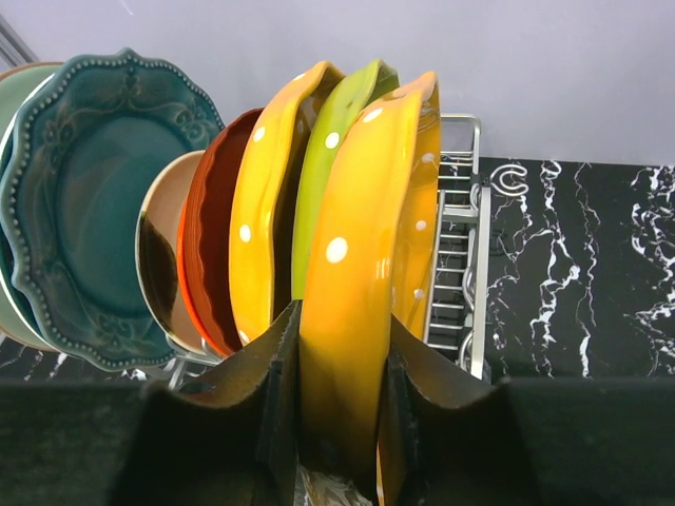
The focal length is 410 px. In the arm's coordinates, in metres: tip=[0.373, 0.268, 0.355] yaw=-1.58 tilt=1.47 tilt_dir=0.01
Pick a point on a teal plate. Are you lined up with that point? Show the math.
Teal plate: pixel (116, 116)
Spot straight below the gripper: (336, 311)
Offset right in the image ≈ -0.135 m
Offset up in the image ≈ 0.143 m
Image right, in the arm's axes = (cos(yaw), sin(yaw)) = (cos(-1.58), sin(-1.58)) = (-0.009, -1.000)
Image up, in the arm's axes = (-sin(yaw), cos(yaw)) = (1.000, -0.009)
Move = offset right × image right + offset up × image up = -0.135 × (-0.009, -1.000) + 0.143 × (1.000, -0.009) = (0.144, 0.134) m
Goal = tip + move = (0.373, 0.268) + (0.144, 0.134) = (0.517, 0.402) m
Distance to move = √(0.144² + 0.134²) = 0.197 m
Lined up (within 0.02 m)? 0.197 ≥ 0.02, so no
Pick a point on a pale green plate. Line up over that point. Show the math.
Pale green plate: pixel (375, 79)
Spot straight below the gripper: (336, 311)
Offset right in the image ≈ 0.023 m
Offset up in the image ≈ 0.099 m
Image right, in the arm's axes = (cos(yaw), sin(yaw)) = (cos(-1.58), sin(-1.58)) = (-0.009, -1.000)
Image up, in the arm's axes = (-sin(yaw), cos(yaw)) = (1.000, -0.009)
Move = offset right × image right + offset up × image up = 0.023 × (-0.009, -1.000) + 0.099 × (1.000, -0.009) = (0.099, -0.024) m
Goal = tip + move = (0.373, 0.268) + (0.099, -0.024) = (0.472, 0.244) m
Distance to move = √(0.099² + (-0.024)²) = 0.102 m
Lined up before moving (within 0.02 m)? 0.102 ≥ 0.02, so no
